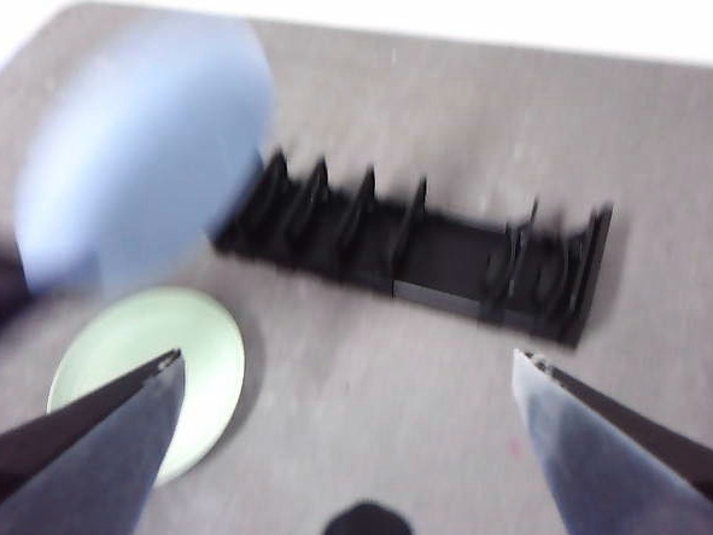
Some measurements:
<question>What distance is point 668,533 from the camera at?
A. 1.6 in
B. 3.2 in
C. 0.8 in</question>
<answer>B</answer>
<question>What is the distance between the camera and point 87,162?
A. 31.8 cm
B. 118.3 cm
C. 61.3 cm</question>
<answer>A</answer>
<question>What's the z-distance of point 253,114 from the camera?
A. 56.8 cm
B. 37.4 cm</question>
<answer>B</answer>
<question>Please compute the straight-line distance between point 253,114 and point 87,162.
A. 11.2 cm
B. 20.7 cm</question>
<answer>A</answer>
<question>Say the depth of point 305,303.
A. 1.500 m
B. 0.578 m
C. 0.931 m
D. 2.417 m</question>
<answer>B</answer>
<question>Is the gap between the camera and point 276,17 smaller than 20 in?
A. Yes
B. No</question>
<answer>B</answer>
